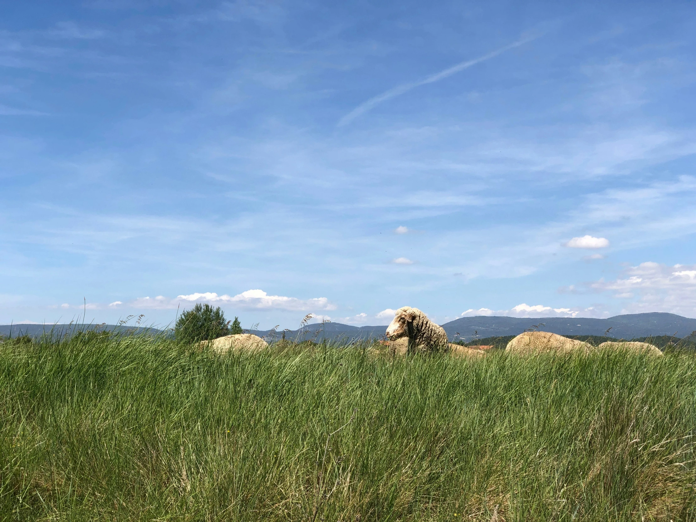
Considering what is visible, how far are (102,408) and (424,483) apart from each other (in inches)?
108

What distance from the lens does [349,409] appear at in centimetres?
395

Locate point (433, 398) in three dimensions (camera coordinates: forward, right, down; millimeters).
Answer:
(4555, 813, 1298)

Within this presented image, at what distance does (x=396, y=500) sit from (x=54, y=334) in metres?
5.10

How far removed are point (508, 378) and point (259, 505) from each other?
388 cm

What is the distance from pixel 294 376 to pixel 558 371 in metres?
3.54

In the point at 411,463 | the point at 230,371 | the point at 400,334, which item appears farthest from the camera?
the point at 400,334

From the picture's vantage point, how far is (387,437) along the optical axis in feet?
11.1

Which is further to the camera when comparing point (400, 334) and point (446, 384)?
point (400, 334)

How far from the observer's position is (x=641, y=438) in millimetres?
3814

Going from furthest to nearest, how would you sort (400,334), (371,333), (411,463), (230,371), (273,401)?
(400,334) → (371,333) → (230,371) → (273,401) → (411,463)

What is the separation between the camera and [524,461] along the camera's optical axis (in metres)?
3.44

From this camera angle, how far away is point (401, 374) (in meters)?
5.61

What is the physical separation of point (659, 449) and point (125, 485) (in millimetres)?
3876

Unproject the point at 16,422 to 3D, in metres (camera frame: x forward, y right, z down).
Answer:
(4.03, -2.78, 1.35)

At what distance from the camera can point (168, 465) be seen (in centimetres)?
313

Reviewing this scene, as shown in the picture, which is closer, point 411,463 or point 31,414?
point 411,463

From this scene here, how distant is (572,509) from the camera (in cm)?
303

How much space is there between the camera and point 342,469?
2959 millimetres

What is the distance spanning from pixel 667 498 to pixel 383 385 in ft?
8.43

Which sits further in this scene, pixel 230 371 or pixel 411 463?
pixel 230 371

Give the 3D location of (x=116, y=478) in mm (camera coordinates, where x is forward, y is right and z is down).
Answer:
(3074, -1476, 1392)

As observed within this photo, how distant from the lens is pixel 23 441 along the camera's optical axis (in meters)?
3.58
